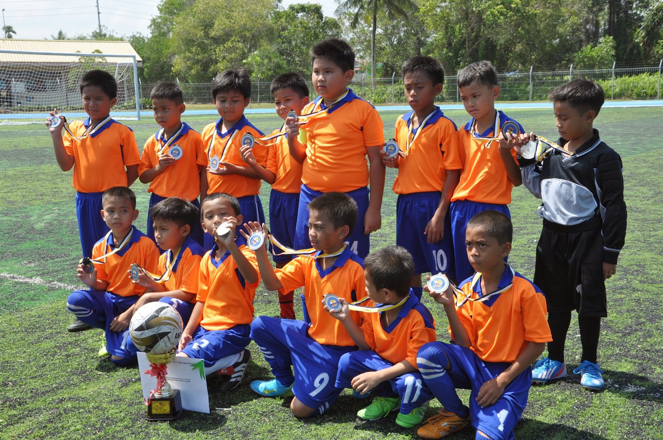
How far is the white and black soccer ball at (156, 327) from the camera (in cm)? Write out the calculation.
Edge pixels: (129, 327), (183, 327)
Physical size ≈ 27.8 cm
Size in pixels = 183 − 129 = 54 px
Focal length ≈ 560 px
Depth = focal length × physical size ÷ size in pixels = 560 × 27.8 ÷ 54 = 288.3 cm
